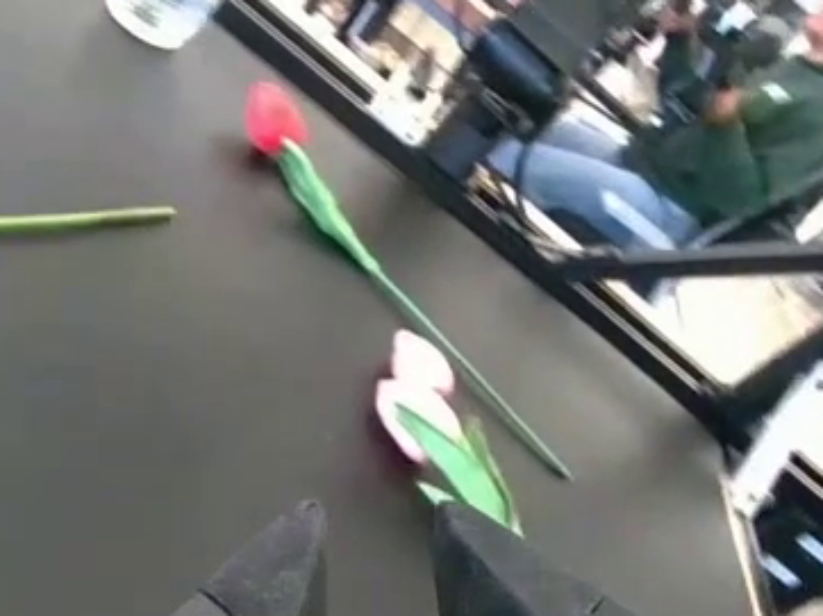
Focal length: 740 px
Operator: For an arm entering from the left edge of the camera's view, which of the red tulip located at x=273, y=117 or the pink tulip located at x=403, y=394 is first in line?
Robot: the red tulip
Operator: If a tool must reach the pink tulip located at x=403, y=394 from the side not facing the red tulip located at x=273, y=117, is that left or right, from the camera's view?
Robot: right
